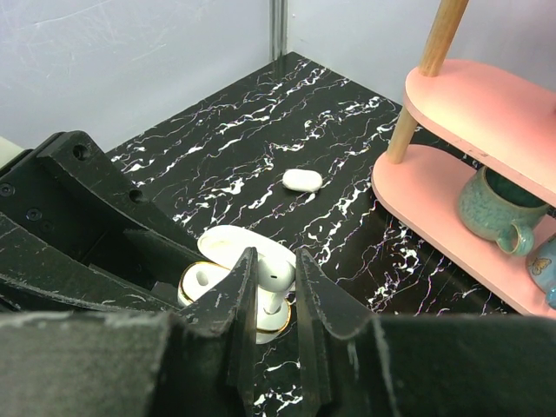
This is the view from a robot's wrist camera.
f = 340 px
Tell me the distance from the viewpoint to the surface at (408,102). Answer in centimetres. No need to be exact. 43 cm
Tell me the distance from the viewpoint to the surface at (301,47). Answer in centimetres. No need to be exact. 84 cm
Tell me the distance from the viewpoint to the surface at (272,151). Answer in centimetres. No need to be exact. 64 cm
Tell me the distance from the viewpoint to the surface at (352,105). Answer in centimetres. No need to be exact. 74 cm
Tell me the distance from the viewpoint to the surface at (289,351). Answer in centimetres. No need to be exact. 43 cm
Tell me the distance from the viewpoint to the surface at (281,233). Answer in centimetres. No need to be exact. 53 cm
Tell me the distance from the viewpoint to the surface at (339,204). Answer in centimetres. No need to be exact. 57 cm
